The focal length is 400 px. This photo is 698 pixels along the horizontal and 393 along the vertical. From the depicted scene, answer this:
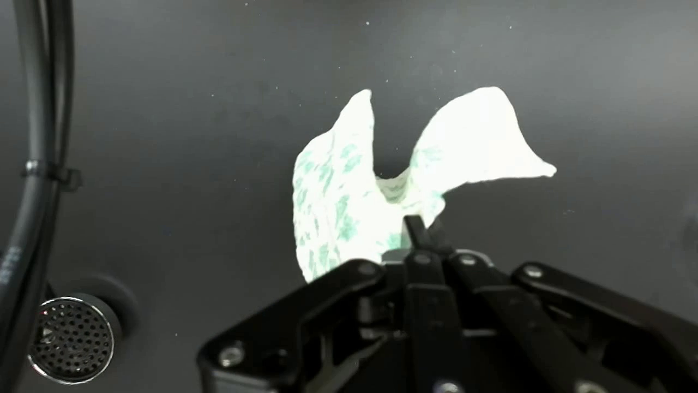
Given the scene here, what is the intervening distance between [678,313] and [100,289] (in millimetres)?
634

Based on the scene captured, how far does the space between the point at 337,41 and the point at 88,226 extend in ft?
1.046

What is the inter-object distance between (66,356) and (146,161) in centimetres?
21.0

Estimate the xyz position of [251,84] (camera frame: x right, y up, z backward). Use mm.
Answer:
(-101, 115, -404)

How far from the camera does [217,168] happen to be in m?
0.413

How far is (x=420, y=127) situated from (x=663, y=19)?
10.64 inches

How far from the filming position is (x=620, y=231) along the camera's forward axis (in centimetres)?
43.5

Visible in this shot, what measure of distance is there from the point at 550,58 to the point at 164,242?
0.443 metres

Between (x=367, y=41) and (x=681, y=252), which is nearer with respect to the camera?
(x=367, y=41)

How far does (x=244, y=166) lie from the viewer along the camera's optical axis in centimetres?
41.3

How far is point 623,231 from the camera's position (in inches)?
17.15

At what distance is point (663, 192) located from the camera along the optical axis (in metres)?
0.431

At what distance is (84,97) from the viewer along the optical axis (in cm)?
40.0

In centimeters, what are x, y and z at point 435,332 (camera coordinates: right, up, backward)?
(1.8, -2.9, -8.7)

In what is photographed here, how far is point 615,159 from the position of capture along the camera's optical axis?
0.425m

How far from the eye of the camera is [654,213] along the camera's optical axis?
1.424 ft

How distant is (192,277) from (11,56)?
279 mm

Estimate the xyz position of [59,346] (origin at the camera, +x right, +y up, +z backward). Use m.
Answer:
(-0.290, -0.148, -0.399)

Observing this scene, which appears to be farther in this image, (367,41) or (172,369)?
(172,369)

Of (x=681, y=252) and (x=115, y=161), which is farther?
(x=681, y=252)

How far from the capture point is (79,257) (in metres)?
0.419
